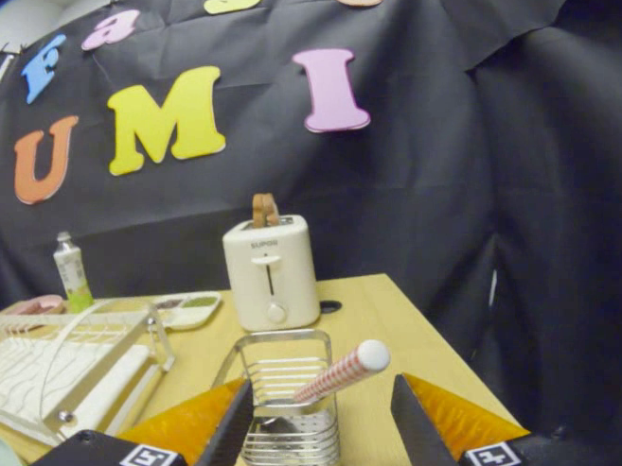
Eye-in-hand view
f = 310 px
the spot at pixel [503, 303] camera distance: 71.3 cm
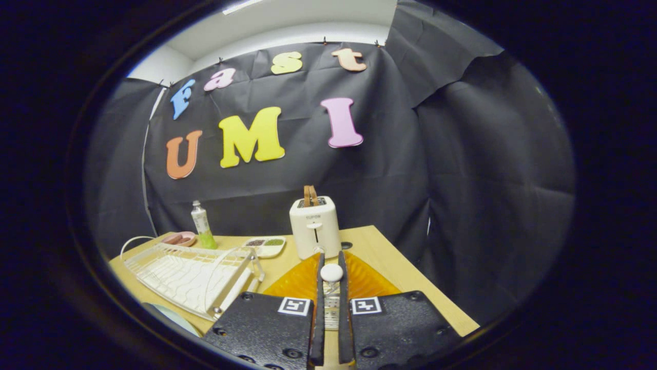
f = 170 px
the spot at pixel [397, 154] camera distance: 76.8 cm
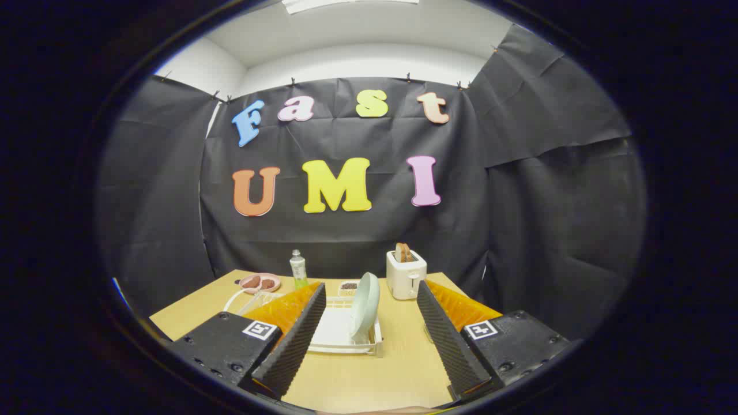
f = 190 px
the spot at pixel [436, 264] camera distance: 98.7 cm
